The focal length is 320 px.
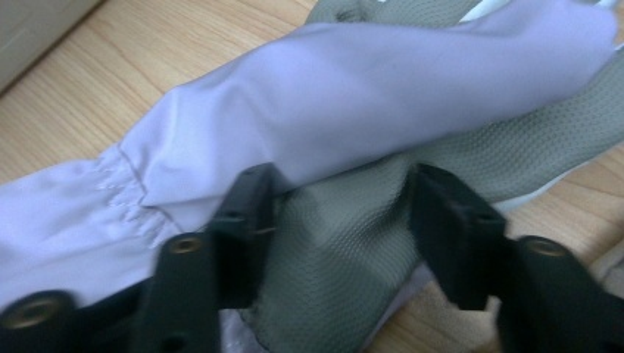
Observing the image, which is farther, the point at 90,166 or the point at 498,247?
the point at 90,166

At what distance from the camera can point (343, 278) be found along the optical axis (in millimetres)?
93

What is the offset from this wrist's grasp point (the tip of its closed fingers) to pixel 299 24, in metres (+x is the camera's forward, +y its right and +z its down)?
(0.034, -0.014, -0.076)

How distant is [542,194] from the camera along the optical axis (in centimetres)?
10.5

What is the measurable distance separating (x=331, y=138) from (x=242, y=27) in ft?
0.289

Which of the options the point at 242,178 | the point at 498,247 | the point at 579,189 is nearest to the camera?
the point at 498,247

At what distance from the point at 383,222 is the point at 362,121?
0.032 meters

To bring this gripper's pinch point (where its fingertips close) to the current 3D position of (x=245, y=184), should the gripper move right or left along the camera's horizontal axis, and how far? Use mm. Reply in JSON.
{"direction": "left", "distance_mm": 27}

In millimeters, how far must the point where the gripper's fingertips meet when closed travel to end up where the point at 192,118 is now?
58

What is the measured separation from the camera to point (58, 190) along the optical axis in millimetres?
110

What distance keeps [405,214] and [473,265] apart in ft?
0.113

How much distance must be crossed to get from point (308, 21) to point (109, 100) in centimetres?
9.3

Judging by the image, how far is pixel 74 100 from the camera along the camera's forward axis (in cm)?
14.0

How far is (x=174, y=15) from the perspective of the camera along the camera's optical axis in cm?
15.2

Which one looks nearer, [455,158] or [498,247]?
[498,247]

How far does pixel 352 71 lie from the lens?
0.088 metres

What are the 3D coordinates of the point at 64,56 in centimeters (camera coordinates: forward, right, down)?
(14.8, -11.5, -5.6)

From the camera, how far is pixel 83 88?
5.58 inches

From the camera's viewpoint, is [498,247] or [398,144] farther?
[398,144]

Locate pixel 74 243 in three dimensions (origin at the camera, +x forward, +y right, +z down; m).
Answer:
(0.102, -0.076, 0.022)

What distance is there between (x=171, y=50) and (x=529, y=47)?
0.452 ft

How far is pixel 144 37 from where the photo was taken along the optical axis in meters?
0.149

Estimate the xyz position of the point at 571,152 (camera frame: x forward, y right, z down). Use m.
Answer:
(0.099, 0.081, -0.007)

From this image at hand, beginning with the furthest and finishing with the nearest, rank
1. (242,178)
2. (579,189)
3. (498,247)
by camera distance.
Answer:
(579,189) → (242,178) → (498,247)

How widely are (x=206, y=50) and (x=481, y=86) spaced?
0.379ft

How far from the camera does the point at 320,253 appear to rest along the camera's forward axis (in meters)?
0.095

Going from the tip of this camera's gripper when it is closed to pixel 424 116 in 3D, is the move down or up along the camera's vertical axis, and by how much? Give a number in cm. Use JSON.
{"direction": "up", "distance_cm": 2.2}
